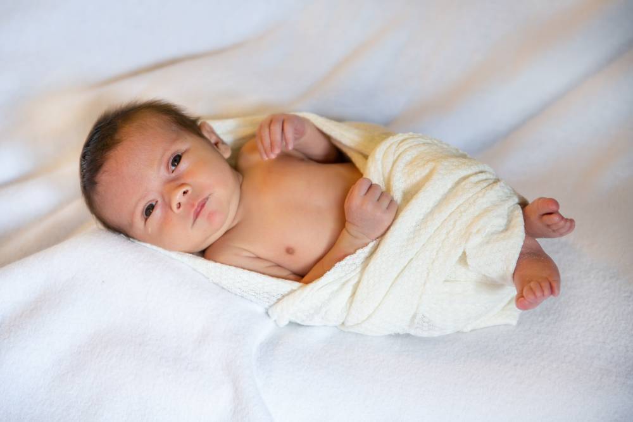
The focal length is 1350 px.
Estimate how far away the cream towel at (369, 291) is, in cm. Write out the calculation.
Edges: (172, 254), (516, 288)
True size: about 24.7 cm
Size in the image = sqrt((516 - 172)^2 + (288 - 254)^2) = 346 px
Depth = focal length * true size / size in the image = 1350 * 24.7 / 346 = 96.4 cm
